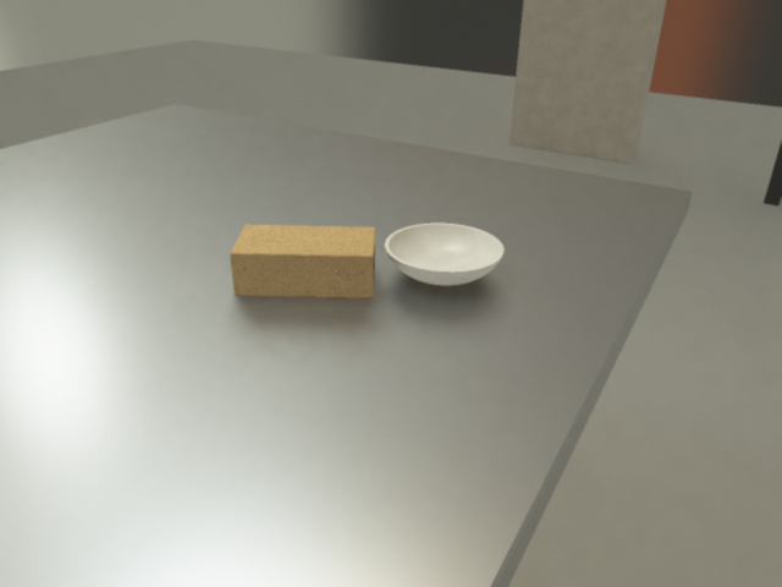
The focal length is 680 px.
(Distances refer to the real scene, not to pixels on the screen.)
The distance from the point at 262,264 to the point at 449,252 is 7.2 in.
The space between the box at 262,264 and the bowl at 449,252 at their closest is 0.4 in.
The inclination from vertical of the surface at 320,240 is 90°.
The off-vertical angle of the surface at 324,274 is 0°.
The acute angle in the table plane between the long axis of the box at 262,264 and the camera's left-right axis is 0°.
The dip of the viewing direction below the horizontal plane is 28°.
